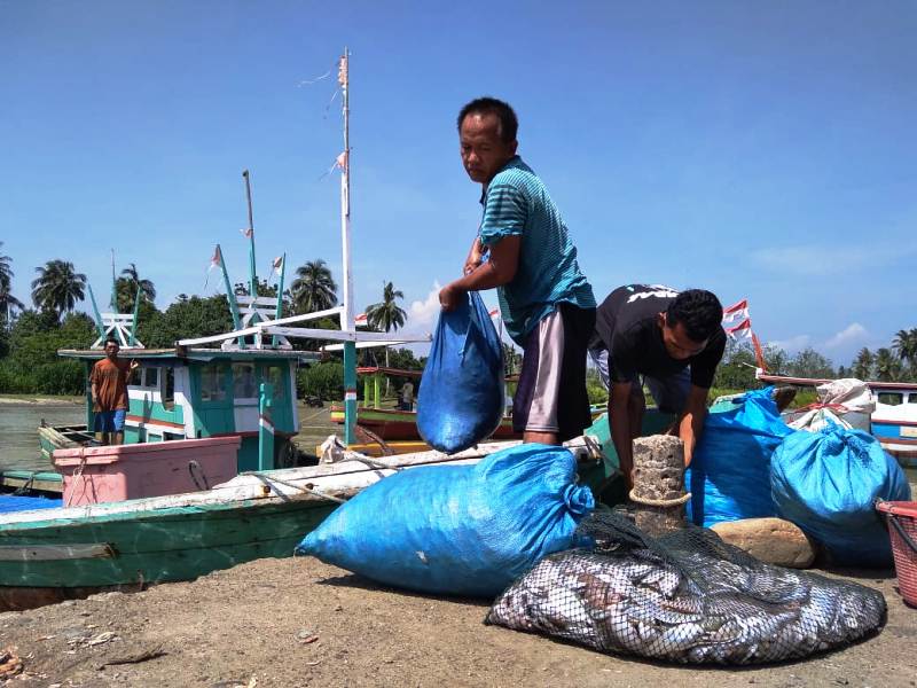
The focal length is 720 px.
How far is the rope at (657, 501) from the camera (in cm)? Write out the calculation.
Opposite edges: (628, 496), (689, 499)
Real size ≈ 26.5 cm
Apparent size = √((689 - 628)² + (499 - 496)²) = 61 px
Depth = focal length × real size / apparent size = 720 × 26.5 / 61 = 312.8 cm
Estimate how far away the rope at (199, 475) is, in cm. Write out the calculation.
Opposite edges: (191, 459), (204, 490)
Real size ≈ 27.4 cm
Apparent size = √((204 - 191)² + (490 - 459)²) = 34 px
Depth = focal length × real size / apparent size = 720 × 27.4 / 34 = 580.2 cm
